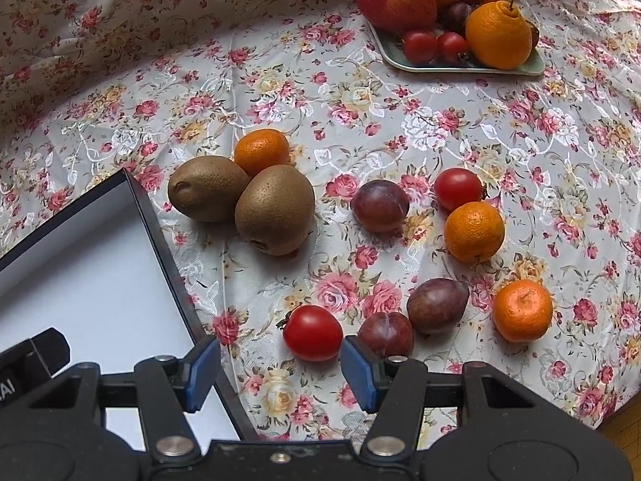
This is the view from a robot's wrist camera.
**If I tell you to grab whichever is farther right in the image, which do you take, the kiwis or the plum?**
the plum

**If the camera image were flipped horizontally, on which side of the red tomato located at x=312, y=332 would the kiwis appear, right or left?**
right

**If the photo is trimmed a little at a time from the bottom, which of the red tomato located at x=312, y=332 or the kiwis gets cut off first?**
the red tomato

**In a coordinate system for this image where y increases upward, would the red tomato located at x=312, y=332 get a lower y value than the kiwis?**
yes

